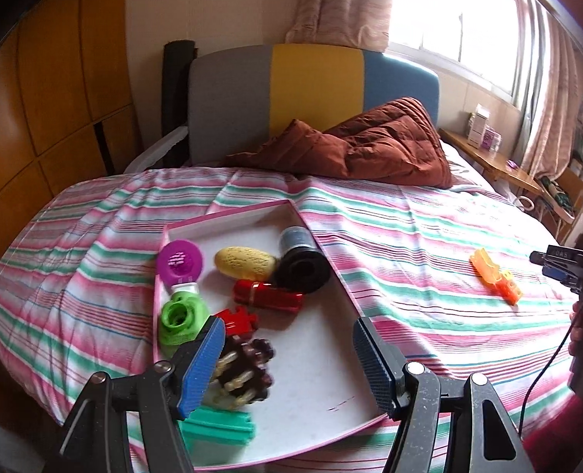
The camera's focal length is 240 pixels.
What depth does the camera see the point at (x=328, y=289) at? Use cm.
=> Maybe 25.6 centimeters.
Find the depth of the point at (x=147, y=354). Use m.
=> Estimated at 0.184 meters.
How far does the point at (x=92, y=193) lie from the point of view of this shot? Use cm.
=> I'd say 47.4 centimeters.
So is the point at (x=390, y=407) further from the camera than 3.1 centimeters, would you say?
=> Yes.
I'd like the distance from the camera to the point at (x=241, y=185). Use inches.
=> Somewhere near 17.3 inches.
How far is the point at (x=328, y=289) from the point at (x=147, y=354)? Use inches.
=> They're about 8.2 inches apart.
